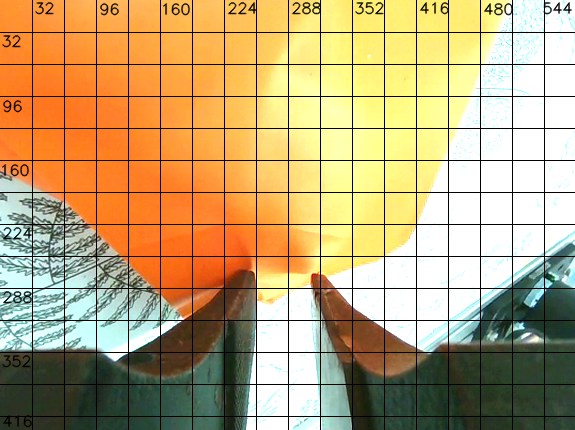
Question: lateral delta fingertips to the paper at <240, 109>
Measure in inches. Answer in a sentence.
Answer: Measured sideways from the fingers, the position of the paper at <240, 109> is 0.4 in to the left.

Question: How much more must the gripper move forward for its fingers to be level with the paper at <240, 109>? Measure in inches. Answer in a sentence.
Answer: In the gripper's forward direction, the gap from the tips to the paper at <240, 109> measures 0.5 in.

